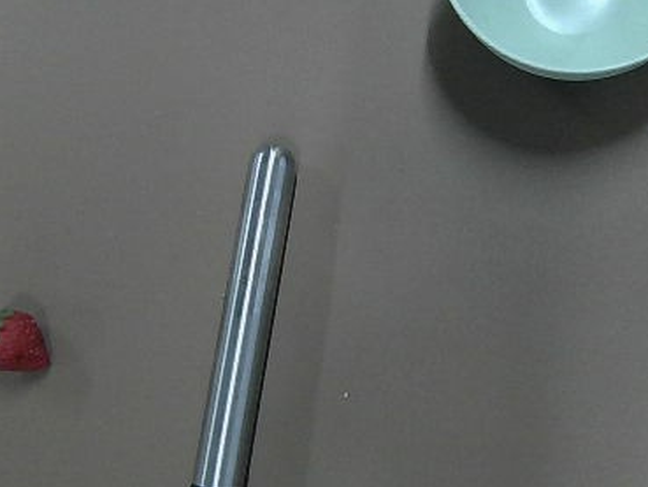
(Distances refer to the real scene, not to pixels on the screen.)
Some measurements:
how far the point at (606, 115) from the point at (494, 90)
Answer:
Straight line: 5.9 cm.
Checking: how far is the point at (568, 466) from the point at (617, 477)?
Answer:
Close to 2.3 cm.
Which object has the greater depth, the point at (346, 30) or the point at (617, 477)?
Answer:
The point at (346, 30) sits farther back.
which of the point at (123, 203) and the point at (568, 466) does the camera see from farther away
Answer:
The point at (123, 203) is farther.
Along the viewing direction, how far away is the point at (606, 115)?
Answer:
Close to 39.9 cm.
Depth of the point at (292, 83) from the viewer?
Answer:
I'd estimate 44.2 cm.
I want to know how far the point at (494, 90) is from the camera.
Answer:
41.4 cm, roughly.
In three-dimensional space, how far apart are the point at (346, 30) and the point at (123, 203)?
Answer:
Approximately 15.3 cm.
